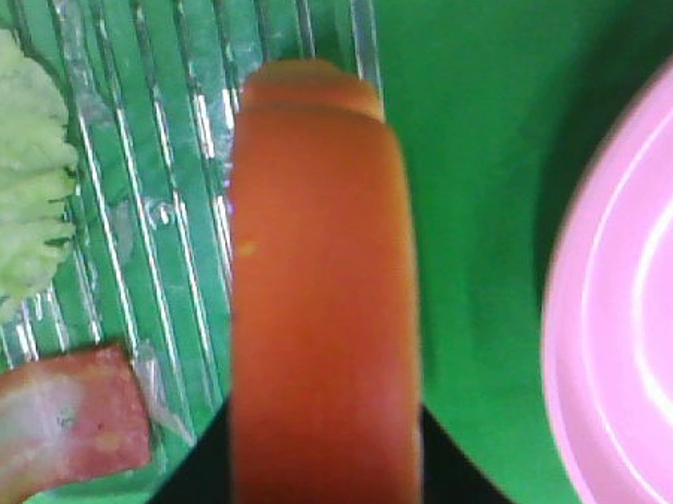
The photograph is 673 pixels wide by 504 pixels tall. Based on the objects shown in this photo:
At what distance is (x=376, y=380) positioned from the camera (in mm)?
71

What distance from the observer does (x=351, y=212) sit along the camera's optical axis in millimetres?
72

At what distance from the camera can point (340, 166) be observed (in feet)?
0.241

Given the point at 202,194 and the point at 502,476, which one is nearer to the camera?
the point at 202,194

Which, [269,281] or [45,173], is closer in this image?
[269,281]

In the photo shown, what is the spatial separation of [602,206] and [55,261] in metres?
0.152

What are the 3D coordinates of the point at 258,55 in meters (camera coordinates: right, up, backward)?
(-0.021, 0.053, -0.198)

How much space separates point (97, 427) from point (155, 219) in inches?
2.71

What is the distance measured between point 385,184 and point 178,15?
142 millimetres

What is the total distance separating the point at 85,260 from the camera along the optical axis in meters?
0.218

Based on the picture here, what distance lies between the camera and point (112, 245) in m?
0.216

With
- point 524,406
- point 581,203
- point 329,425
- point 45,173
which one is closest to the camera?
point 329,425

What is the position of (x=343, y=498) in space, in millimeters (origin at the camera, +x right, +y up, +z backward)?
(1, -24, -71)

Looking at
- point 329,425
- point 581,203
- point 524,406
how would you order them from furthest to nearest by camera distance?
point 524,406, point 581,203, point 329,425

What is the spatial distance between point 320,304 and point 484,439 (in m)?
0.177

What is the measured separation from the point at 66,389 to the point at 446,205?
128 mm

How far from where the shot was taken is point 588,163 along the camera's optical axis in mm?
203

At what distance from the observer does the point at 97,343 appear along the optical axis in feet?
0.737

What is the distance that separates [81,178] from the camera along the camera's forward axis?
21.0cm

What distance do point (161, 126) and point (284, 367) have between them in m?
0.149

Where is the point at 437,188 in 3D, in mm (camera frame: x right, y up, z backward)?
(28, 18, -207)

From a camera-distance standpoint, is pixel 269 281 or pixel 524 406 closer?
pixel 269 281

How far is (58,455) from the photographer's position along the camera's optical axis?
9.09 inches
